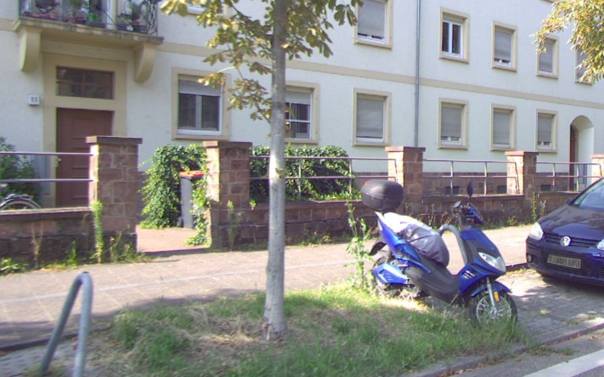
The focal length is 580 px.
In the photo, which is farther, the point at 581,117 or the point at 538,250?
the point at 581,117

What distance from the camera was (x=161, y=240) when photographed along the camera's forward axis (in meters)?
9.87

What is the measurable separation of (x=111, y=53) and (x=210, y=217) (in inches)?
257

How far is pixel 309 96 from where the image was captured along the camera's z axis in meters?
16.8

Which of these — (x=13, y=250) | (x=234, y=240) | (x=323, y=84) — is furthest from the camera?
(x=323, y=84)

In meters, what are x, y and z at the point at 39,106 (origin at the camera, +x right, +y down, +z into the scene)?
(-5.49, -1.70, 13.24)

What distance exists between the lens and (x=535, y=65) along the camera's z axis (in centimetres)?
2198

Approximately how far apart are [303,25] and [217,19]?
0.70m

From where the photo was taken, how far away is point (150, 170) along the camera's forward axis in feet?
38.4

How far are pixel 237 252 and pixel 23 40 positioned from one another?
22.8 ft

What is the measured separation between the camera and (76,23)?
12.6 meters

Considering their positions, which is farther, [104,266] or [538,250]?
[104,266]

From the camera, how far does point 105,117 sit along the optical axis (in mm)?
14166

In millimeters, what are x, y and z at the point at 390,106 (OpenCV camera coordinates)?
(2830, -2508, 18225)

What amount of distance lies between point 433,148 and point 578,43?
833 cm

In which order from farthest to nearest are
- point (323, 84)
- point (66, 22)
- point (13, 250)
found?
point (323, 84) → point (66, 22) → point (13, 250)

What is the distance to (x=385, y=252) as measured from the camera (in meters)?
6.27

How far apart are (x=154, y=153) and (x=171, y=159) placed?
1.26ft

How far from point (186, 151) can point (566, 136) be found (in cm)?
1753

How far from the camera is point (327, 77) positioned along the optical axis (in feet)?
55.7

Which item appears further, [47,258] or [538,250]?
[47,258]

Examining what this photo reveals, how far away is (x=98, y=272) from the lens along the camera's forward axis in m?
7.51

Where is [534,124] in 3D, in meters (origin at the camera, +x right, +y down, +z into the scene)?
(9.20, -2.43, 22.09)
